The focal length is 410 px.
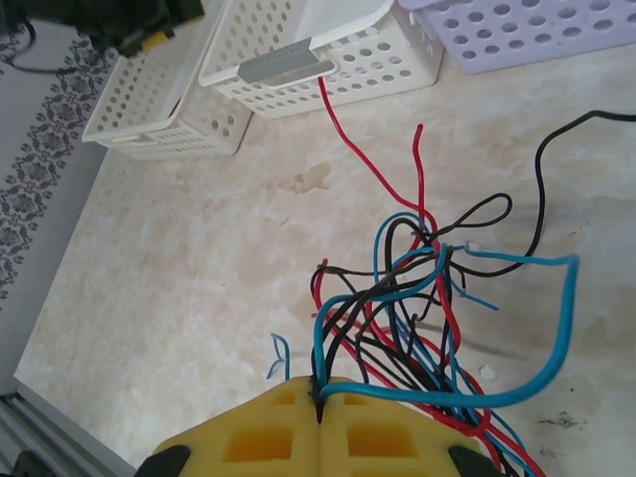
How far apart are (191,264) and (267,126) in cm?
16.4

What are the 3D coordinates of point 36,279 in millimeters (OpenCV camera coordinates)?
(-480, 69, 692)

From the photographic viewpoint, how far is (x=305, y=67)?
11.97 inches

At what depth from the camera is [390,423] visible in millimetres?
71

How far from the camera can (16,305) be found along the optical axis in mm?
669

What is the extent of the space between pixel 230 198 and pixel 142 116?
27.8 centimetres

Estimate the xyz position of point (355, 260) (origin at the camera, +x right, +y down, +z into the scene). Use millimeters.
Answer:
(27, 16, 297)

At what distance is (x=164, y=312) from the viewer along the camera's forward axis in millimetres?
424

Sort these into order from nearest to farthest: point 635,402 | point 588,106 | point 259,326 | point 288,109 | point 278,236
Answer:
point 635,402
point 588,106
point 259,326
point 278,236
point 288,109

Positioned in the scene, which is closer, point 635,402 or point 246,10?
point 635,402

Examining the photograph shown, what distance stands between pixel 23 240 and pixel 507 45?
2.468 feet

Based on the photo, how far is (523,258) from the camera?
22.5 cm

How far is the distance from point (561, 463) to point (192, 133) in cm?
38.9

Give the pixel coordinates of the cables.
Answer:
(433,293)

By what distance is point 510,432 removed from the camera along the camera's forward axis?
19.8cm

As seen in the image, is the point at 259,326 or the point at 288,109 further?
the point at 288,109

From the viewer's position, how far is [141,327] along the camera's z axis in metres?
0.440

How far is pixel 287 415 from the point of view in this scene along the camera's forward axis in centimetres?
7.3
